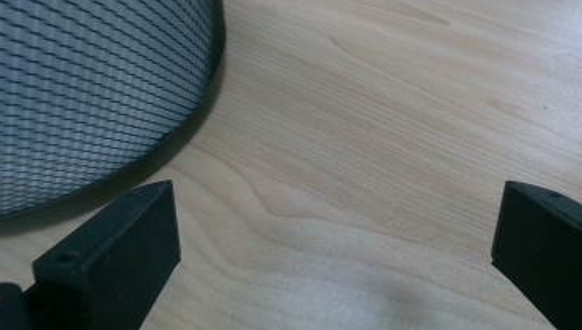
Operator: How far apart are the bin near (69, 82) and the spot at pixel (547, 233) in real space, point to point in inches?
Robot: 5.2
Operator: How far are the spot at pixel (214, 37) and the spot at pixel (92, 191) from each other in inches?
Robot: 3.3
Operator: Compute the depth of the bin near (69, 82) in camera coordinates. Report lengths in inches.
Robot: 4.1
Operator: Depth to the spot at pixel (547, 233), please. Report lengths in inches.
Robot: 2.9
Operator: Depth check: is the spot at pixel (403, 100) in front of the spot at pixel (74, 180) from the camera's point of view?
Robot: no
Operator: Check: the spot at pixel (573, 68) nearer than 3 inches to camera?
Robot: no
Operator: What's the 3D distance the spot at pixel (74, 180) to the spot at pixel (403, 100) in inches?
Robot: 5.9
